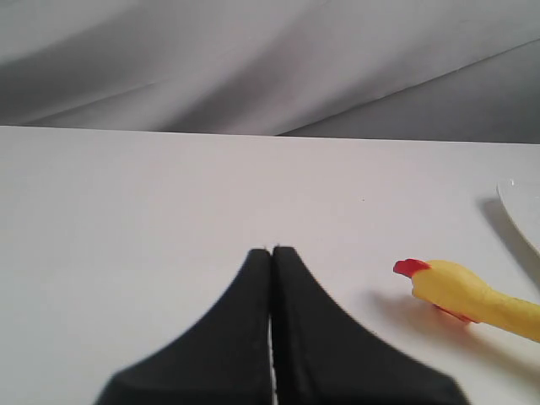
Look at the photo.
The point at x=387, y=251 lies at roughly 41.9 centimetres from the camera.
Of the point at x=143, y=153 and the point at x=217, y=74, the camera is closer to the point at x=143, y=153.
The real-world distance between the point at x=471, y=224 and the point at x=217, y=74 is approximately 59.5 centimetres.
